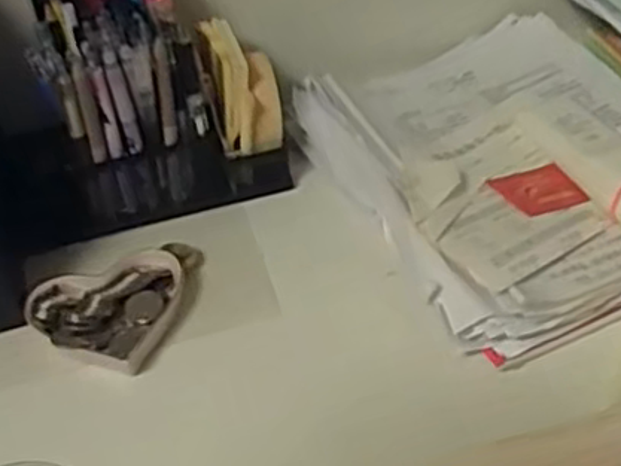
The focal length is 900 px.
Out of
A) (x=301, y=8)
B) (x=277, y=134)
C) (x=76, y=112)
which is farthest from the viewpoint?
(x=301, y=8)

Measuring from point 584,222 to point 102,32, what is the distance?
345mm

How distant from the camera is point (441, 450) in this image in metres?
0.491

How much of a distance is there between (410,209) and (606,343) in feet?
0.484

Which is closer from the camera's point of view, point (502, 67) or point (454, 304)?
point (454, 304)

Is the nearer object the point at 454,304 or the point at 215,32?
the point at 454,304

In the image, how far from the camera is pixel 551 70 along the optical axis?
719 millimetres

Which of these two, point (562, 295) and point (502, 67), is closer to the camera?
point (562, 295)

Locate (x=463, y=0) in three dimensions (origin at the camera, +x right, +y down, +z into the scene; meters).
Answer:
(0.163, -0.247, 0.958)

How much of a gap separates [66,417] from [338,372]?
0.543 feet

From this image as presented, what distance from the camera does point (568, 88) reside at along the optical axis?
700 mm

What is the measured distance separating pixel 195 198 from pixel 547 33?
0.325m

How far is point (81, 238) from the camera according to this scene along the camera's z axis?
666 mm

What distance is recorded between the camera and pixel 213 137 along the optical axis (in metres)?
0.654

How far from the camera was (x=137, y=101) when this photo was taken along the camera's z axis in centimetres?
60.8

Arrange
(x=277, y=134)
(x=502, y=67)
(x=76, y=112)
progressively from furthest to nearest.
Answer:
(x=502, y=67) → (x=277, y=134) → (x=76, y=112)

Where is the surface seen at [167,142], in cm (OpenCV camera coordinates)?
(-10.0, -6.4, 63.6)

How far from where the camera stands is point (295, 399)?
1.740ft

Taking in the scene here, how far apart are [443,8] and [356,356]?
0.537 metres

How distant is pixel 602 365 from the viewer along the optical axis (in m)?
0.531

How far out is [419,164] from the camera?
2.015ft

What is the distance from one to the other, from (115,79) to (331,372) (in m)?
0.239

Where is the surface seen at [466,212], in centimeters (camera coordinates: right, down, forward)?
(10.0, -1.3, 57.5)
